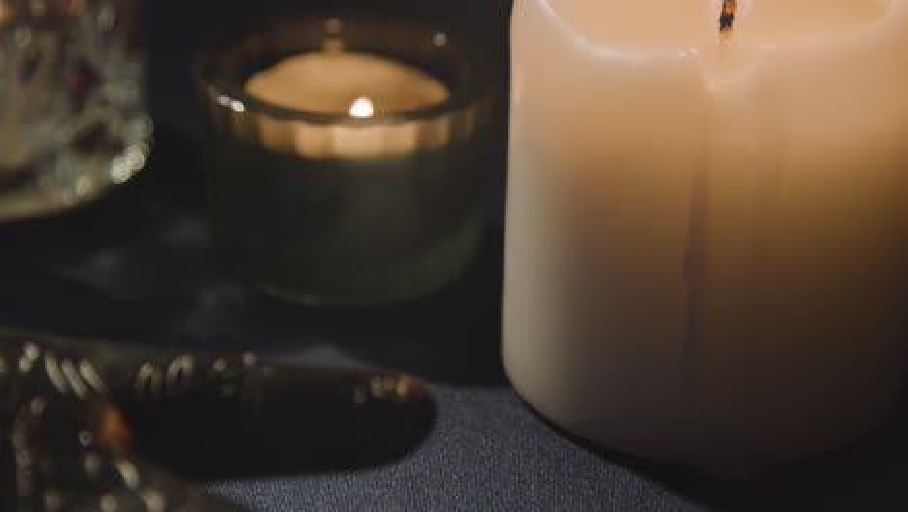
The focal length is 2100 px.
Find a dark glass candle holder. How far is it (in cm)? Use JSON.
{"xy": [348, 161], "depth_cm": 40.2}
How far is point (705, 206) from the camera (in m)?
0.34
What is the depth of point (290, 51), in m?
0.43
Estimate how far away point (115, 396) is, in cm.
38.3
